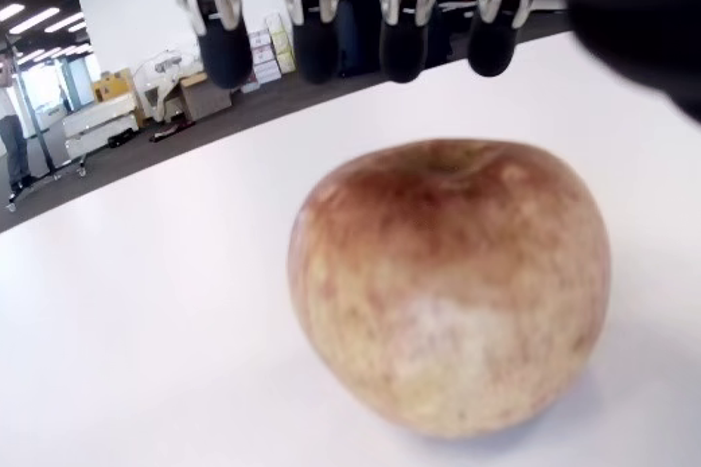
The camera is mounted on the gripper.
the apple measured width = 68 mm
